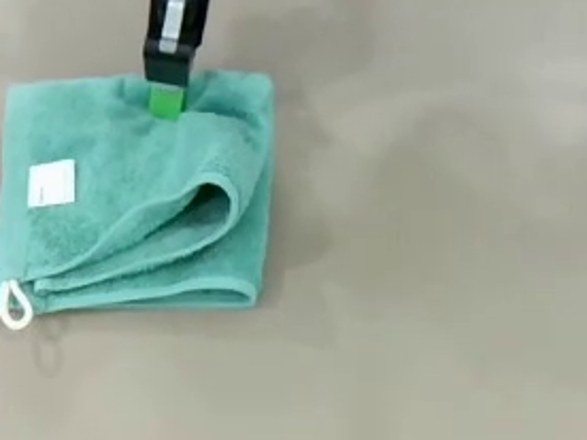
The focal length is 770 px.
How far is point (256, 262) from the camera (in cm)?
45.4
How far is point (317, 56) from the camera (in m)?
0.544
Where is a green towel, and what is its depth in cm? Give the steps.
Position in the image: (160, 228)
Edge pixels: (1, 192), (269, 192)
Size in the image = 269 - 1 = 268 px
Real size ≈ 17.6 cm
Distance from the camera = focal length · real size / size in the image = 770 · 17.6 / 268 = 50.6 cm
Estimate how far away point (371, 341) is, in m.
0.439
